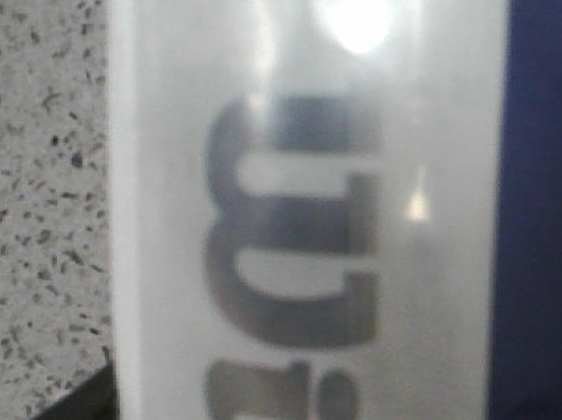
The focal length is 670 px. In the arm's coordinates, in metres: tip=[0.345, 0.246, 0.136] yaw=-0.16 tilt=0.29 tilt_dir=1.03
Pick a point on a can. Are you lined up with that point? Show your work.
Can: pixel (399, 90)
Where the gripper would land: (395, 367)
Offset right in the image ≈ -0.005 m
Offset up in the image ≈ 0.045 m
Image right, in the arm's axes = (cos(yaw), sin(yaw)) = (cos(-0.16), sin(-0.16)) = (0.987, -0.159)
Image up, in the arm's axes = (-sin(yaw), cos(yaw)) = (0.159, 0.987)
Move = offset right × image right + offset up × image up = -0.005 × (0.987, -0.159) + 0.045 × (0.159, 0.987) = (0.002, 0.045) m
Target = tip + move = (0.345, 0.246) + (0.002, 0.045) = (0.347, 0.291) m
Distance to move = √(0.002² + 0.045²) = 0.045 m
Lined up (within 0.02 m)? 0.045 ≥ 0.02, so no
